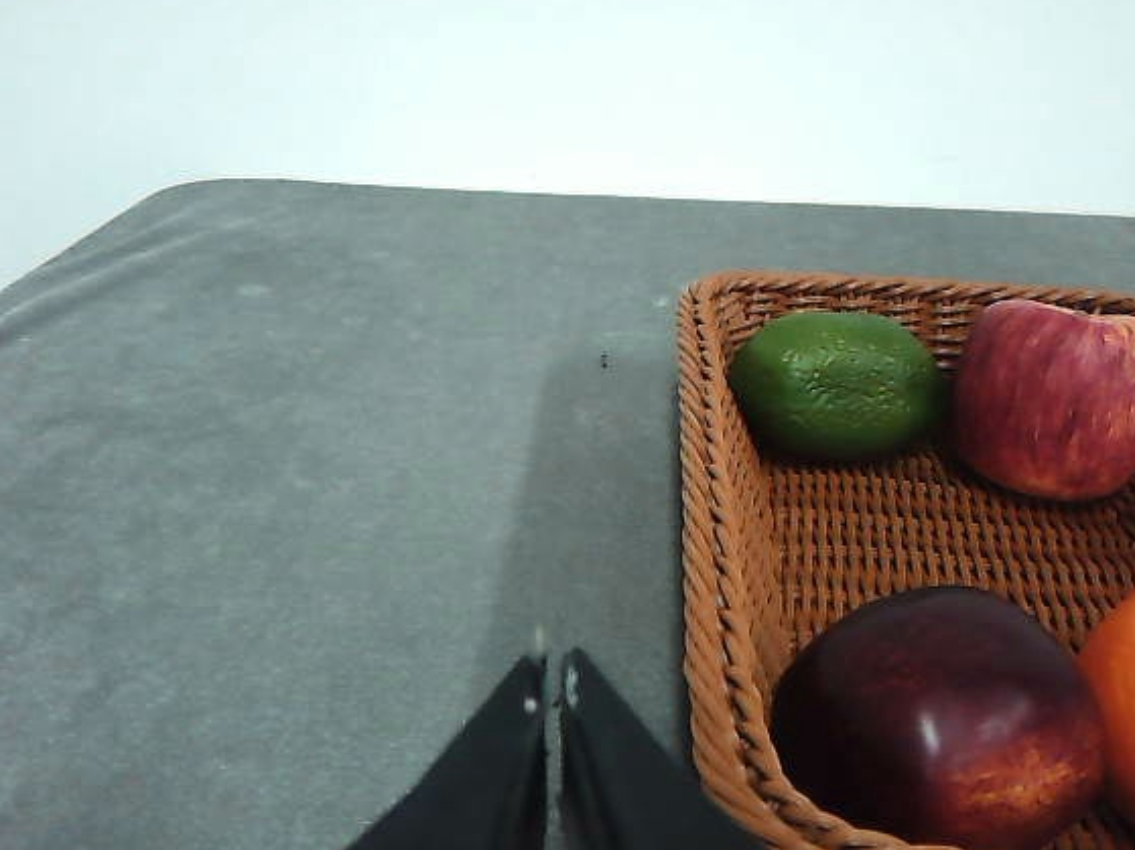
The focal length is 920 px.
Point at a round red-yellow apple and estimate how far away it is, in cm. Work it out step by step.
Pixel: (1060, 400)
Opposite edges: (1047, 497), (1075, 311)
Size in the image = √((1075 - 1047)² + (497 - 311)²) = 188 px
Real size ≈ 6.5 cm
Depth = focal length · real size / size in the image = 920 · 6.5 / 188 = 31.8 cm
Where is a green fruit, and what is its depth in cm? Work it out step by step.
Pixel: (831, 384)
Opposite edges: (837, 313), (837, 459)
Size in the image = 459 - 313 = 146 px
Real size ≈ 5.6 cm
Depth = focal length · real size / size in the image = 920 · 5.6 / 146 = 35.3 cm
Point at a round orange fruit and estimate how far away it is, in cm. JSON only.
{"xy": [1133, 654], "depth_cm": 21.4}
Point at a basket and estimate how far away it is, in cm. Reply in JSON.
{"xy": [790, 542], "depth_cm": 32.6}
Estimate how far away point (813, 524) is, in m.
0.34
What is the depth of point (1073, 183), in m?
0.69
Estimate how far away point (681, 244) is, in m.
0.63
